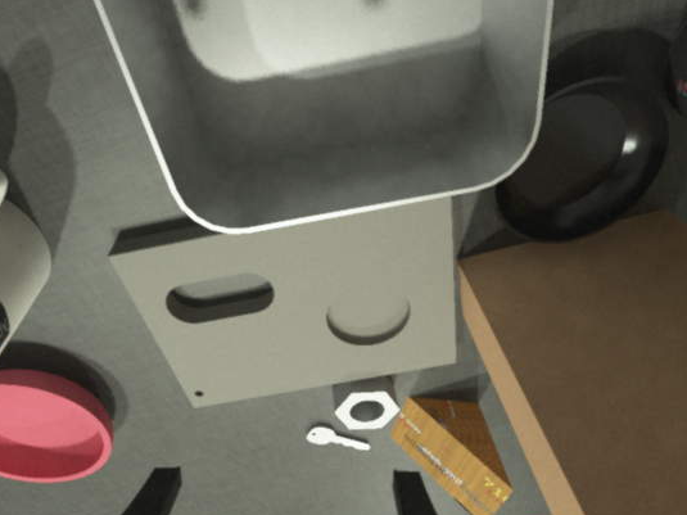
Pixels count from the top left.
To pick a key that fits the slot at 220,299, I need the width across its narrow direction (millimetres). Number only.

29

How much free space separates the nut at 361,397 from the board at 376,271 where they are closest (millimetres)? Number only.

4

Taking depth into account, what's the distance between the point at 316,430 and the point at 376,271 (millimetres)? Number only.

160

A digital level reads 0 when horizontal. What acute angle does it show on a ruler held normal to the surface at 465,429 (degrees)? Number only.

0

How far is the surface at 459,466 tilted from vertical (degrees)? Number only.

39

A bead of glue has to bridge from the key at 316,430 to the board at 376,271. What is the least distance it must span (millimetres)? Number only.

57

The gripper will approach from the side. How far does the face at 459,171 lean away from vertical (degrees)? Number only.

0

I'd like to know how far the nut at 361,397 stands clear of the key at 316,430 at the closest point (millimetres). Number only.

27

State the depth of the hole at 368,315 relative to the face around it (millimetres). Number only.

6

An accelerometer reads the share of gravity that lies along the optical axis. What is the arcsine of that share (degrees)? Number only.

55

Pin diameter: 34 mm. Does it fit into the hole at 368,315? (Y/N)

Y

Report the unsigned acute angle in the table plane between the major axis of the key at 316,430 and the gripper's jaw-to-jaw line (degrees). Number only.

28

